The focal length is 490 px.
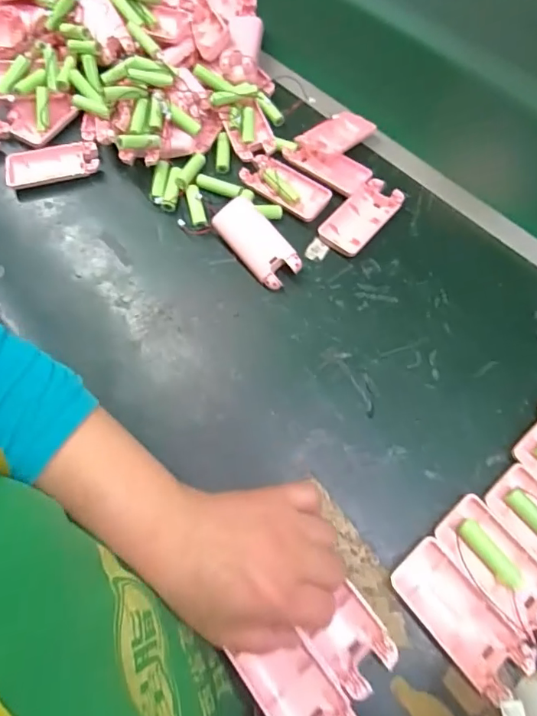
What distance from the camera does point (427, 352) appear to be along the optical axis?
441 millimetres

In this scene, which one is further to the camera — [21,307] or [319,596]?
[21,307]

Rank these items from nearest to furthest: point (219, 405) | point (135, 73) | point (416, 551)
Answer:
point (416, 551), point (219, 405), point (135, 73)

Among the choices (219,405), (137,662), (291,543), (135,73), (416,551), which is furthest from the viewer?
(135,73)

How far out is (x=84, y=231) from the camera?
494mm

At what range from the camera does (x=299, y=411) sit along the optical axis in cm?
42.1

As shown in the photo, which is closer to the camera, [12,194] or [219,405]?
[219,405]

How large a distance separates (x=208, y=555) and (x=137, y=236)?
0.317 m

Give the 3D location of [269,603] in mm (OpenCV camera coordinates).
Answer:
(1, 139, 309)

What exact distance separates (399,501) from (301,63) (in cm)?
56.5

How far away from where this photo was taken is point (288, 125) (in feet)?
1.758

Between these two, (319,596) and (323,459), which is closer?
(319,596)

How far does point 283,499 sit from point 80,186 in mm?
389

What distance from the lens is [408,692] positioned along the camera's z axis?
0.358 m

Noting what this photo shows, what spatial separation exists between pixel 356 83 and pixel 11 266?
490mm

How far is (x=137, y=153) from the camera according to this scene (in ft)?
1.617

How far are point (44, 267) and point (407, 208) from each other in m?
0.371

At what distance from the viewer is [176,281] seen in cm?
47.1

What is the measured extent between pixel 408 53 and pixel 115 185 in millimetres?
411

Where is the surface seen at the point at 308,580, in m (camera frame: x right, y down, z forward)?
(0.025, 0.132, 0.322)

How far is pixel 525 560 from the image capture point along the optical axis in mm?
378

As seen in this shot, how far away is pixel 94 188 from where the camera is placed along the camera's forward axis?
1.676ft

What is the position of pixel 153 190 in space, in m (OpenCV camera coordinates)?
(-0.120, -0.176, 0.490)
